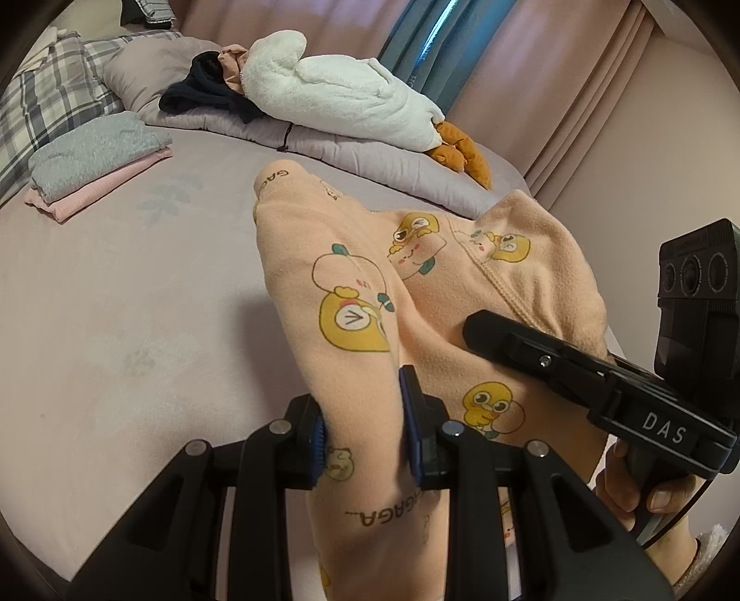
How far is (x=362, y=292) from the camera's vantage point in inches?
4.34

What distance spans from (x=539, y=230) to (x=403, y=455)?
16.0 centimetres

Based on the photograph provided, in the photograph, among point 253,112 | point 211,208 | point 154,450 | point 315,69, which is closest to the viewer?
point 154,450

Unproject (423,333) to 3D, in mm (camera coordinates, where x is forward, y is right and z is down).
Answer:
(144, 27, 15)

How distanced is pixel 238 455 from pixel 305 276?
6.9 cm

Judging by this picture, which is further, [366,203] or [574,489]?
[366,203]

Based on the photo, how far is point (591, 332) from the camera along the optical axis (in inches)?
4.90

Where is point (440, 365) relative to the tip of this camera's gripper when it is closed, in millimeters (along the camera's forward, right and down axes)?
(7, 36, -4)

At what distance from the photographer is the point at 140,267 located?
201 mm

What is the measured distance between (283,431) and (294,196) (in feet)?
0.36

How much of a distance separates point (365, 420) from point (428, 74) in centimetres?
127.5

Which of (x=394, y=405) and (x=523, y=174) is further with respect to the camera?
(x=523, y=174)

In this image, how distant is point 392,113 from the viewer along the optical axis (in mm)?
462

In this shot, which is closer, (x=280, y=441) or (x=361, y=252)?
(x=280, y=441)

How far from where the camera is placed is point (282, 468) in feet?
0.22

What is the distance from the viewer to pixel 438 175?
1.720ft

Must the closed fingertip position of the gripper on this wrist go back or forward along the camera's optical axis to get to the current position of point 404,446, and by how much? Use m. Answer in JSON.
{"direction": "back", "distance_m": 0.047}

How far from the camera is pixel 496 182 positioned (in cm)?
80.6

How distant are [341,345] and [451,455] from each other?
0.05m

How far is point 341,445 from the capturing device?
0.08 m

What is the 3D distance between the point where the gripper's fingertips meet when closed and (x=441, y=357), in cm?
3.7

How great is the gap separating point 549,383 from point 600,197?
1.54m

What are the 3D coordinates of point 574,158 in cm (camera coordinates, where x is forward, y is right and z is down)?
(110.9, 111.3, -79.2)

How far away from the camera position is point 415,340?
14.3 cm

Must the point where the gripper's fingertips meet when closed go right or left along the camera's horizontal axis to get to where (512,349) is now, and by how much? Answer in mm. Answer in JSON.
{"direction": "right", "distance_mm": 70}

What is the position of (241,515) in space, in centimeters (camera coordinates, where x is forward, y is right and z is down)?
(4.4, -2.8, 4.5)

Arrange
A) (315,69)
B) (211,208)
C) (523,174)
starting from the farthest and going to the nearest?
(523,174), (315,69), (211,208)
